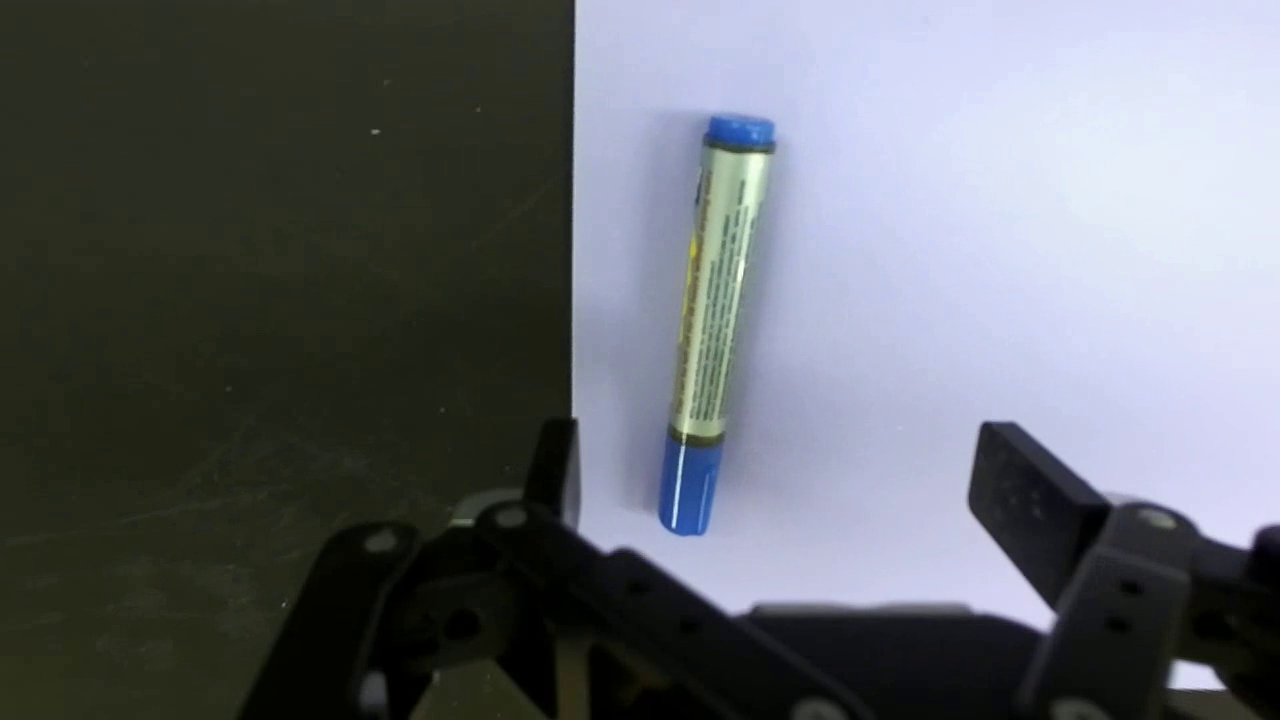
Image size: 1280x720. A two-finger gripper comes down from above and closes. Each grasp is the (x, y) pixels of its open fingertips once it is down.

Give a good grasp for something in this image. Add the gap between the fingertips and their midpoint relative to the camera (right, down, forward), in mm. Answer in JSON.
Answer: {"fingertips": [[638, 332], [768, 342]], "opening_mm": 39, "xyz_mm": [18, -8, 217]}

